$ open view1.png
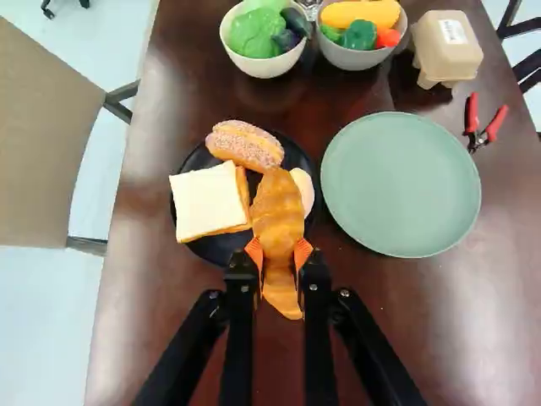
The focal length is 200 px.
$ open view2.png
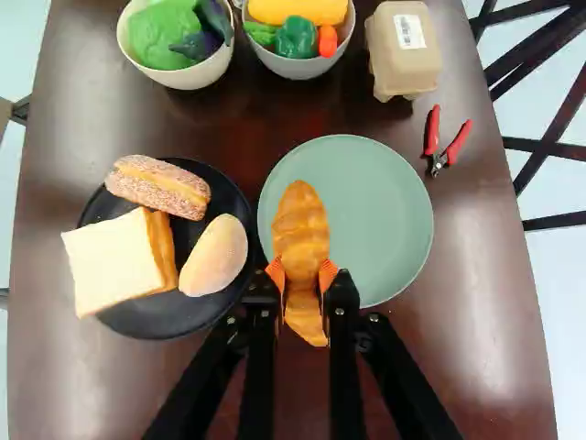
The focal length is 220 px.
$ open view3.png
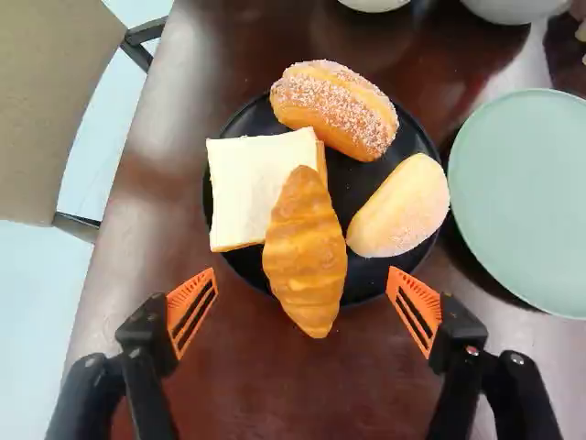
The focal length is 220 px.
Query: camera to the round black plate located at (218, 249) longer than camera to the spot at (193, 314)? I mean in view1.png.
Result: yes
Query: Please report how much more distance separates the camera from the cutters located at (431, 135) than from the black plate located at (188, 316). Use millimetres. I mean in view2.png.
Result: 54
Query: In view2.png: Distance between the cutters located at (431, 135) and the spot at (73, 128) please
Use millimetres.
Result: 581
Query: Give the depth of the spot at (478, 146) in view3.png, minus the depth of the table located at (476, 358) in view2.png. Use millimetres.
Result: -72
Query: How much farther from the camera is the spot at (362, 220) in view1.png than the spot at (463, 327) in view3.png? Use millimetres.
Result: 223
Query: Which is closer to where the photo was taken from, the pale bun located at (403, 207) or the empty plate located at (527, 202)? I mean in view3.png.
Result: pale bun
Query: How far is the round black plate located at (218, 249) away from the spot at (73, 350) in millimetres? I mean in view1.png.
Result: 1384
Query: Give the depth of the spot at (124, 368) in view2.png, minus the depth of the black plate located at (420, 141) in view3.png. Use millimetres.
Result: 48
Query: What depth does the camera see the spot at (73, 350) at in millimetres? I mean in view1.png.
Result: 1022
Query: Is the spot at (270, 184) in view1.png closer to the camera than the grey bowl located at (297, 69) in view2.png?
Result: yes
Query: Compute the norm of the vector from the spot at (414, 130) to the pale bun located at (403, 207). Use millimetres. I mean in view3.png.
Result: 120
